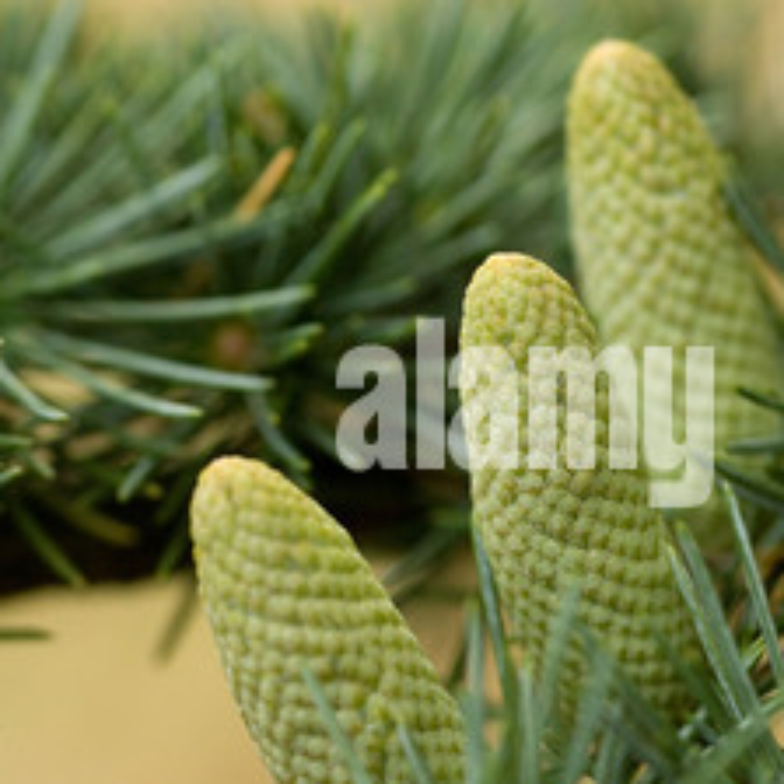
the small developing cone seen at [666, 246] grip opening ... 14 millimetres
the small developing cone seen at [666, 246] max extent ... 43 millimetres
